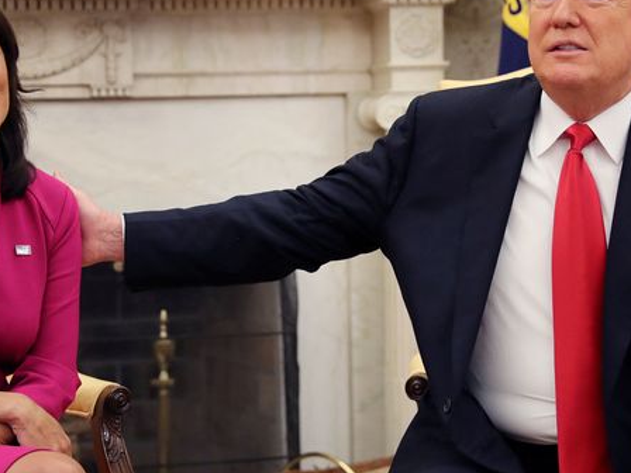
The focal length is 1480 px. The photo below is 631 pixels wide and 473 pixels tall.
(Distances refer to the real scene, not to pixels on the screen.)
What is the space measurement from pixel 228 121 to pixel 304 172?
0.27m

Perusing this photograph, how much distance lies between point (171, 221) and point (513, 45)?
5.95 feet

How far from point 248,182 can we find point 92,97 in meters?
0.51

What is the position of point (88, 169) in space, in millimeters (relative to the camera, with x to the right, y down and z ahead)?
(-649, -191, 4219)

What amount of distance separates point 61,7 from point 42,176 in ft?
5.95

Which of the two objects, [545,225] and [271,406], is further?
[271,406]

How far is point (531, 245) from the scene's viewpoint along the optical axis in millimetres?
2279

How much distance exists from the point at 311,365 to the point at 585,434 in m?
2.22

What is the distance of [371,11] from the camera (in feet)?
14.0

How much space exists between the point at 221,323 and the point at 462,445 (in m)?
2.06

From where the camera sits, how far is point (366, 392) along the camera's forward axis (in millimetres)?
4399

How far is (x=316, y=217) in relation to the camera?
7.88ft

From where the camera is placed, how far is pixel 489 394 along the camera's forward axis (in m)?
2.28

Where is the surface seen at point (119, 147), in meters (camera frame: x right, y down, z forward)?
(-0.56, -0.26, 4.23)

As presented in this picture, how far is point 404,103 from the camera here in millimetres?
4095

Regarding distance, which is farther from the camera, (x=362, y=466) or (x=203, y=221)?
(x=362, y=466)

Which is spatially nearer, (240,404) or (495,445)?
(495,445)

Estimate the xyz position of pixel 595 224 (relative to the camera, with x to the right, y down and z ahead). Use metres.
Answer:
(0.42, -0.02, 2.24)

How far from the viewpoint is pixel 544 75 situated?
7.48 ft

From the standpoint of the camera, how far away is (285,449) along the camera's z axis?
4309 mm

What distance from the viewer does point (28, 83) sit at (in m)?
4.12
